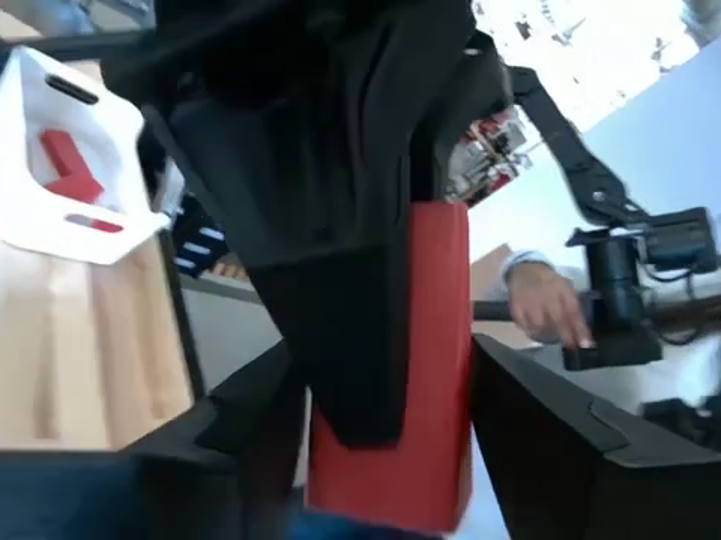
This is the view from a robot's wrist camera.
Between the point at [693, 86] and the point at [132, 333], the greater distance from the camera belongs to the point at [693, 86].
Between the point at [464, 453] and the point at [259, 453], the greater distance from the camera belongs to the point at [464, 453].
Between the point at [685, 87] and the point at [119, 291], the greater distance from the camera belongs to the point at [685, 87].
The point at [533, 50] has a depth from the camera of 3354 mm.
